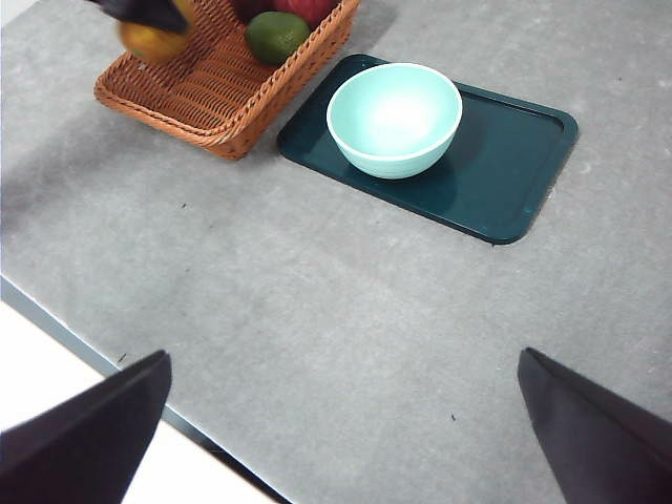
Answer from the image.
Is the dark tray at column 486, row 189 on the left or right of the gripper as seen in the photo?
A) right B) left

A)

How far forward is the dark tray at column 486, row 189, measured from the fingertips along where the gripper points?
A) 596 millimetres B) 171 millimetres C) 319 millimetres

C)

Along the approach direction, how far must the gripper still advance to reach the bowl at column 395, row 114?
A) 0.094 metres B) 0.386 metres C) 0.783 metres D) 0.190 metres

B)

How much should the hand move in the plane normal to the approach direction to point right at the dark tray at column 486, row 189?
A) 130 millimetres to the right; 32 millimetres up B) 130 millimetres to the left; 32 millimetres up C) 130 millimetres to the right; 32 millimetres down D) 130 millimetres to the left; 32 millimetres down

C)

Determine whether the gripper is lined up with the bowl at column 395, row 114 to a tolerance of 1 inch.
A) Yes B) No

B)

